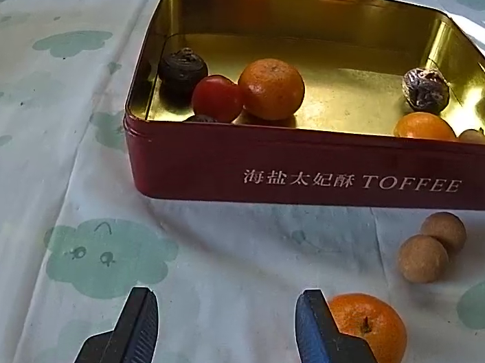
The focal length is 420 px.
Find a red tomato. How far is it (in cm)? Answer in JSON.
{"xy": [216, 97], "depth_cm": 24.3}
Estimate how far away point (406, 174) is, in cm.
20.5
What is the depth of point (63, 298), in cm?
18.2
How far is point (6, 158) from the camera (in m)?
0.24
